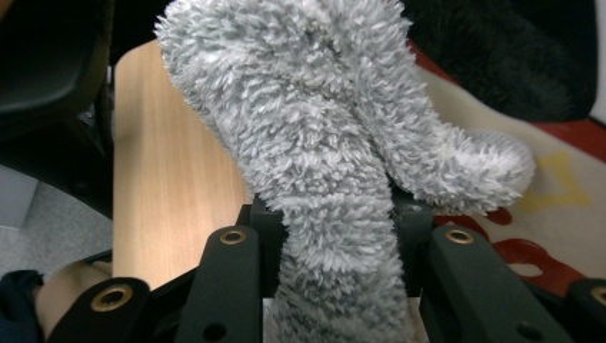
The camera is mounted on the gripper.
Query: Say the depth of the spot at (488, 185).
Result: About 80 mm from the camera.
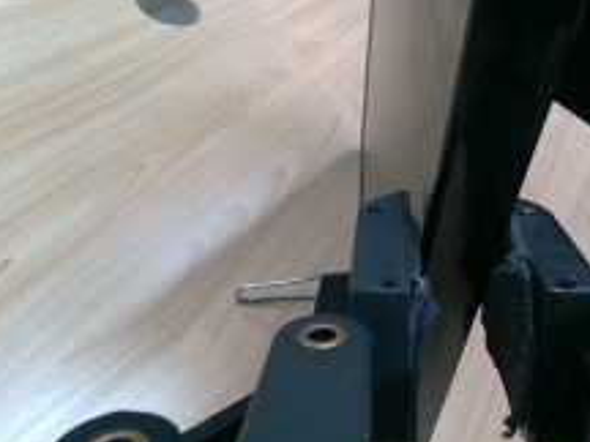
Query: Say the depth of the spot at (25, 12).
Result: About 445 mm from the camera.
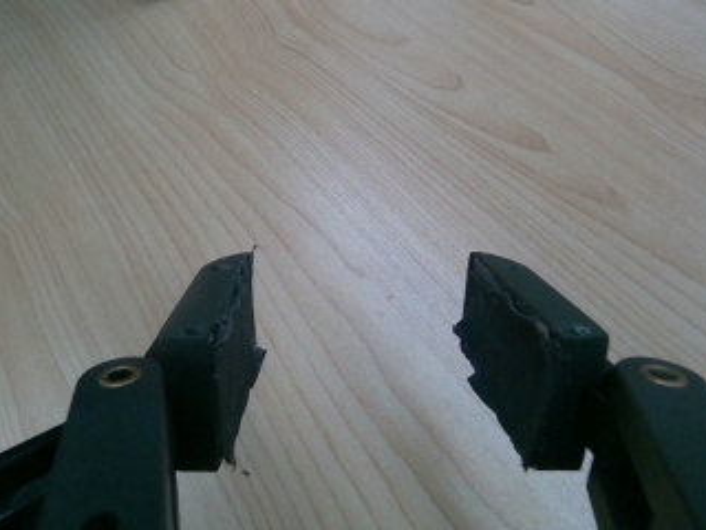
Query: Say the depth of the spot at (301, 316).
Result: About 181 mm from the camera.
